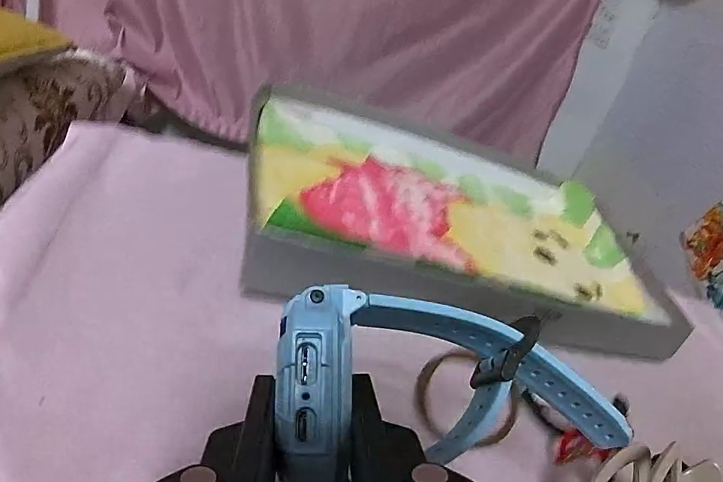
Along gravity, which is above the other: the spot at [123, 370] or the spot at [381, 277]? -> the spot at [381, 277]
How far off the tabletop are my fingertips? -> 4.3 centimetres
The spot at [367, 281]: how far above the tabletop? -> 2.5 centimetres
